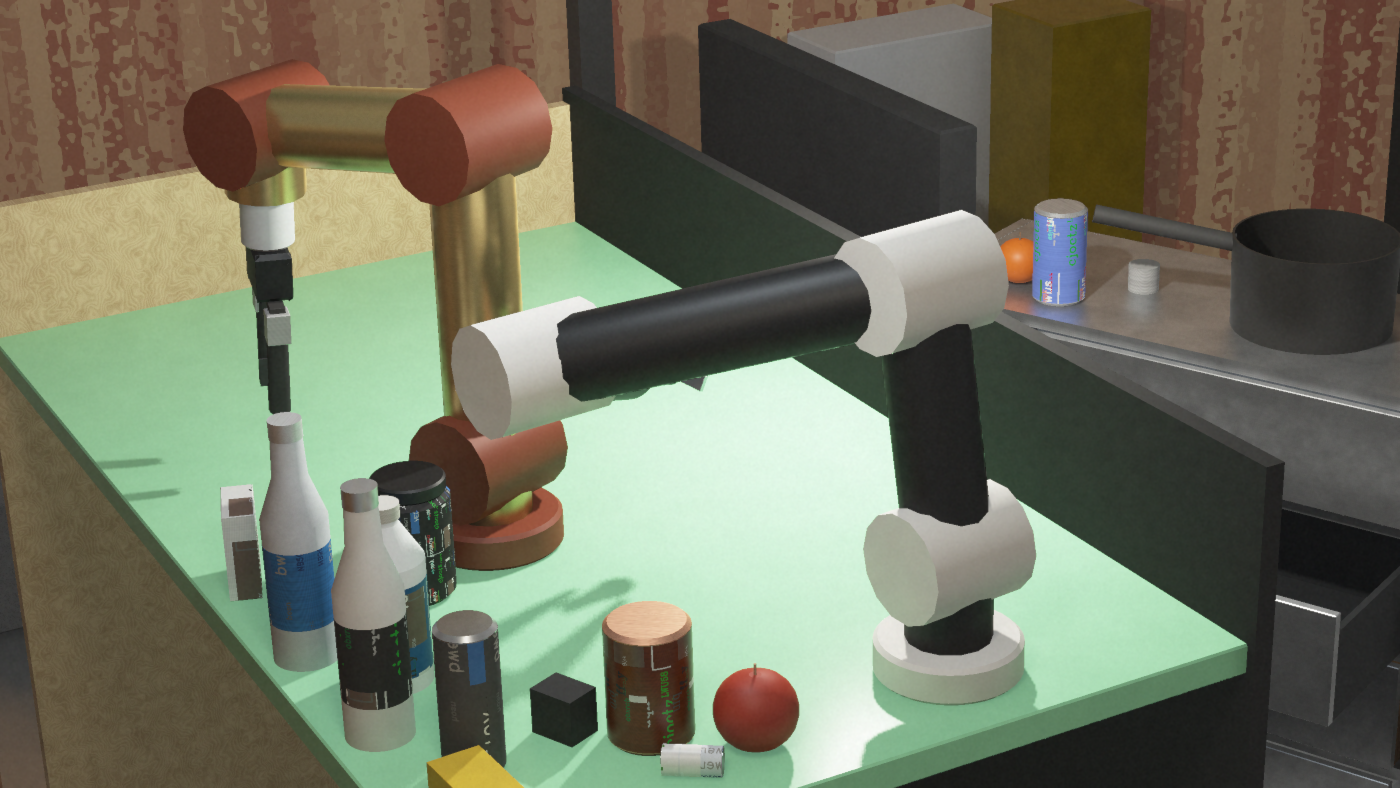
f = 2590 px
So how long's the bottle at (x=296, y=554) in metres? 0.24
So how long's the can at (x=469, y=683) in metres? 0.11
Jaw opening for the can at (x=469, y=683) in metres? 0.05
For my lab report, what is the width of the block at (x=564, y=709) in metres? 0.05
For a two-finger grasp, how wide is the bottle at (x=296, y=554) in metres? 0.06
